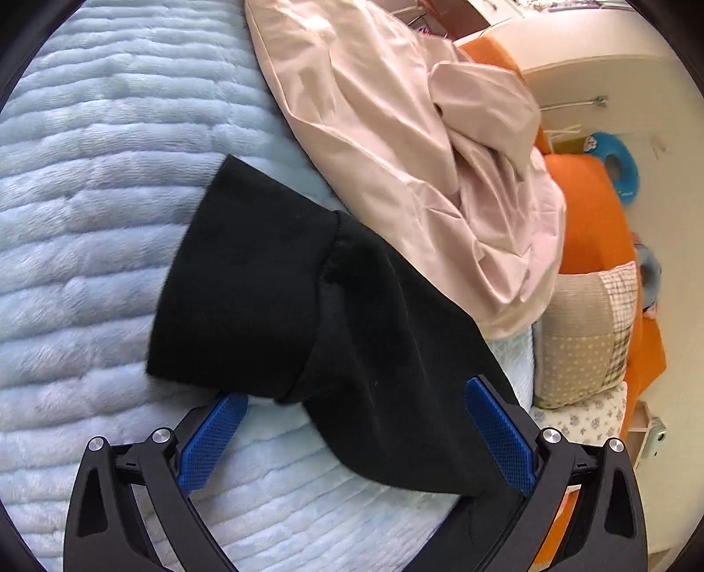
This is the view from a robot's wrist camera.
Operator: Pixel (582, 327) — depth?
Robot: 46.3 centimeters, roughly.
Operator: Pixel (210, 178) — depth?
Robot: 8.4 centimeters, roughly.
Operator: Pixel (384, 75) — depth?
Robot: 13.7 centimeters, roughly.
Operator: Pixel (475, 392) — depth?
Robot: 9.8 centimeters, roughly.
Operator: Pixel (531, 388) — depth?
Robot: 55.0 centimeters, roughly.
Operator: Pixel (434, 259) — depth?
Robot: 15.7 centimeters, roughly.
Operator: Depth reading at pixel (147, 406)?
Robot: Roughly 6.5 centimeters.
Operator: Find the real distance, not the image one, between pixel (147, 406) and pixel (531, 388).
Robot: Best guess: 72.9 centimeters.
